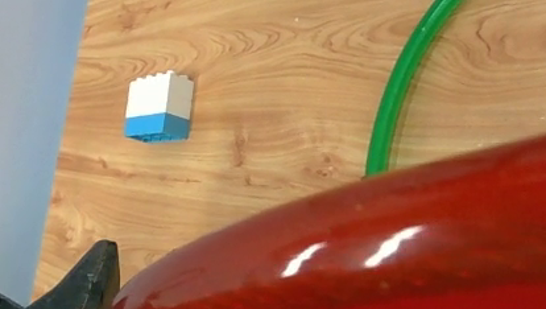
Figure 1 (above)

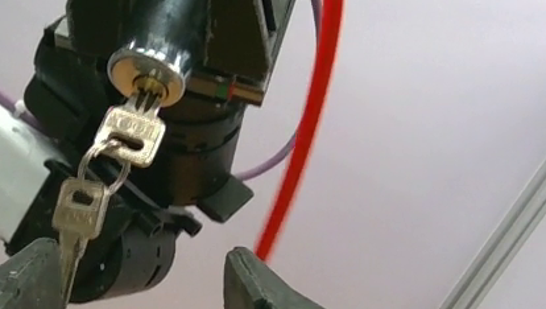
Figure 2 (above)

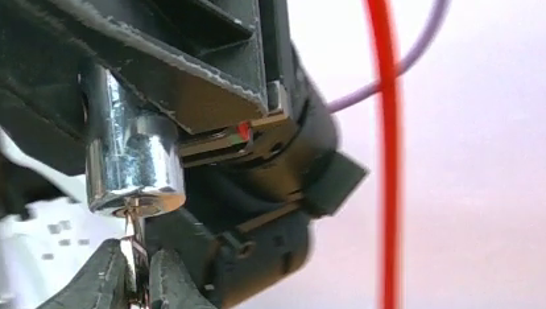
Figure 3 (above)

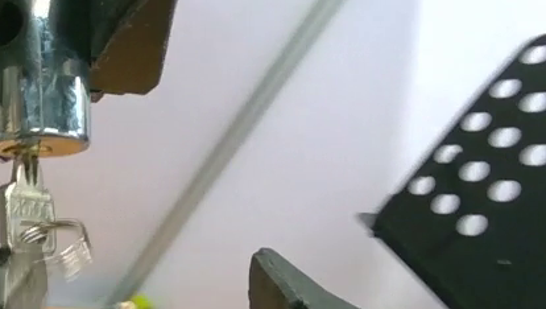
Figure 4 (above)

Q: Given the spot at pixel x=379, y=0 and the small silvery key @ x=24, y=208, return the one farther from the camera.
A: the spot at pixel x=379, y=0
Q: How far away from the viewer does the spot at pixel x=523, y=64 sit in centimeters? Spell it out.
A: sixty-four centimetres
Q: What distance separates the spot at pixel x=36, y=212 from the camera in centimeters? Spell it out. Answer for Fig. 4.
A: eleven centimetres
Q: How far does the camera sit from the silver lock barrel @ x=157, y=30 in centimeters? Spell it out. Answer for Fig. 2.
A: sixteen centimetres
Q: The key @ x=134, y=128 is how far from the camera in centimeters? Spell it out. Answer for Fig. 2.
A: sixteen centimetres
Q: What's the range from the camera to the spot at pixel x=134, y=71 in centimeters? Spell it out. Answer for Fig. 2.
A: sixteen centimetres
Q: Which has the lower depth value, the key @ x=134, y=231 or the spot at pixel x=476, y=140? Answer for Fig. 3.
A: the key @ x=134, y=231
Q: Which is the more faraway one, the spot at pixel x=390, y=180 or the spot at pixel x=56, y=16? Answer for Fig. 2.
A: the spot at pixel x=390, y=180
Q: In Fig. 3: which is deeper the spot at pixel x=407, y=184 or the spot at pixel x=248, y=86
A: the spot at pixel x=407, y=184
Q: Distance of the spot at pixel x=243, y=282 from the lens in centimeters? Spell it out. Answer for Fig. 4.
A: ninety-three centimetres
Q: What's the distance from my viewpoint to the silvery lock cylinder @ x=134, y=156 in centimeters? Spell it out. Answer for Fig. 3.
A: thirteen centimetres
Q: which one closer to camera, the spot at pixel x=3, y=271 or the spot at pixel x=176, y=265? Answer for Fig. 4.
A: the spot at pixel x=3, y=271
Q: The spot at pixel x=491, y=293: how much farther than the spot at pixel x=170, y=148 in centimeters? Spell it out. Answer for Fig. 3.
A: sixty-six centimetres
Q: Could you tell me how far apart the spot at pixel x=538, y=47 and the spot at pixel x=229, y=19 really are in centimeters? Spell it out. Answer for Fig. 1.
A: twenty-seven centimetres
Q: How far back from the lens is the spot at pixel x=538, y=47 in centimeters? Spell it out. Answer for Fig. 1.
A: thirty-six centimetres
